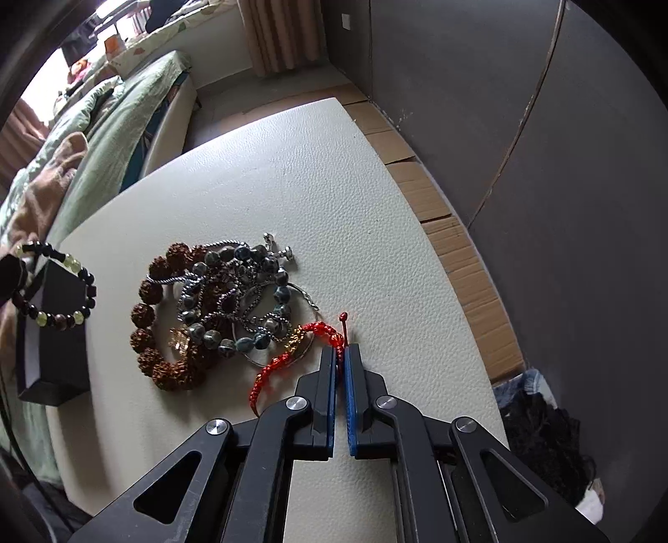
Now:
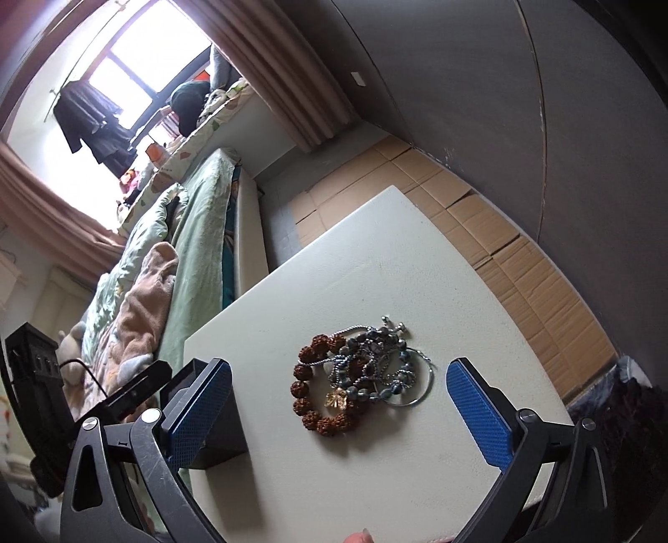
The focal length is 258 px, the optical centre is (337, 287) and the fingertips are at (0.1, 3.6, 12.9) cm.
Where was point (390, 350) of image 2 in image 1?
[264, 282]
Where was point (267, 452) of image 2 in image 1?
[107, 396]
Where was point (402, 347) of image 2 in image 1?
[281, 280]
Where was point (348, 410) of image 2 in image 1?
[190, 358]
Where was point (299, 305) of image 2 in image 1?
[173, 205]
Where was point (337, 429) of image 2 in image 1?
[175, 383]
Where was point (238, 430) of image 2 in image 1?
[82, 361]
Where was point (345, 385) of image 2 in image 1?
[190, 319]
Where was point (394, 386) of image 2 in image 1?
[258, 335]
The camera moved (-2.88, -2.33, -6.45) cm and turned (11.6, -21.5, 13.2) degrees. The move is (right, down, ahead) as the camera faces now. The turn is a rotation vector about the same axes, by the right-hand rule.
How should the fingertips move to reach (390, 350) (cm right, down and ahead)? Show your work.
In image 1: (264, 282)
Lens distortion: too large to triangulate
Depth by eye ~ 21.6 cm
Right of the camera ~ 4.6 cm
Down from the camera ~ 5.4 cm
Offset = (right, down, depth) - fingertips = (4.6, 5.4, 21.6) - (0.1, 3.6, 12.9) = (4.5, 1.8, 8.7) cm
Would closing now pinch that exact spot? no
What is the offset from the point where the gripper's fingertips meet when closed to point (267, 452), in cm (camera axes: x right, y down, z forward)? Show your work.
In image 1: (107, 396)
Lens distortion: too large to triangulate
Depth by eye ~ 22.6 cm
Right of the camera ~ -7.5 cm
Down from the camera ~ 17.5 cm
Offset = (right, down, depth) - fingertips = (-7.5, 17.5, 22.6) - (0.1, 3.6, 12.9) = (-7.6, 13.9, 9.7) cm
Would closing now pinch that exact spot? no
